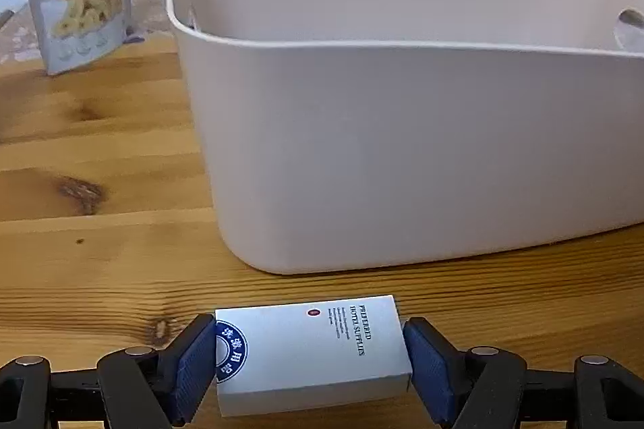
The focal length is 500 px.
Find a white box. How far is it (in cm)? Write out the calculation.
Pixel: (286, 357)
Endpoints: (307, 303), (316, 407)
Apparent size = √((316 − 307)² + (407 − 303)²) = 104 px
Actual size ≈ 3.1 cm
Distance = focal length × actual size / apparent size = 500 × 3.1 / 104 = 14.9 cm
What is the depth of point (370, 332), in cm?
14.3
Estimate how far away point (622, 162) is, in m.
0.18
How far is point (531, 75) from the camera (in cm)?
14.0
